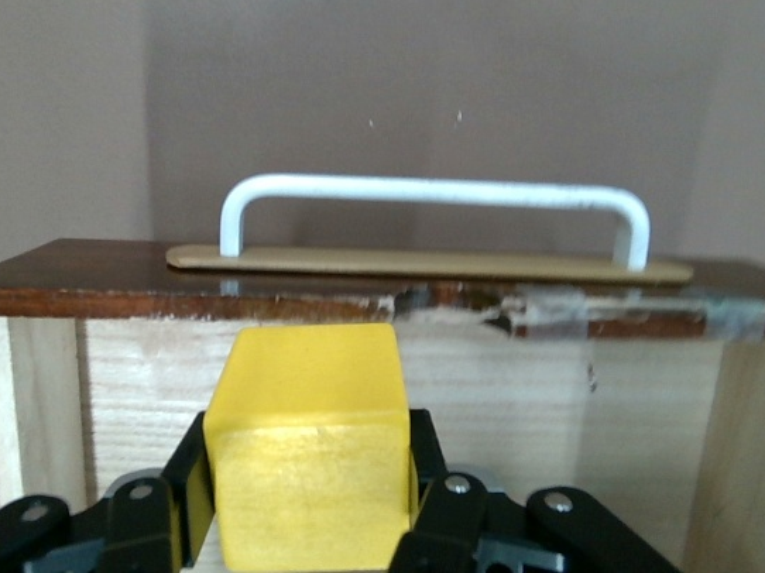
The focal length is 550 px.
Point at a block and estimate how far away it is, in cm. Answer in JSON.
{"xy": [306, 439], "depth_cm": 13.0}
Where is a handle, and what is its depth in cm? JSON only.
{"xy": [432, 192], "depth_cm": 20.3}
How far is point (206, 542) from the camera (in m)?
0.250
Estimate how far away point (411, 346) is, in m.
0.246
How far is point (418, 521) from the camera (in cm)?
10.0
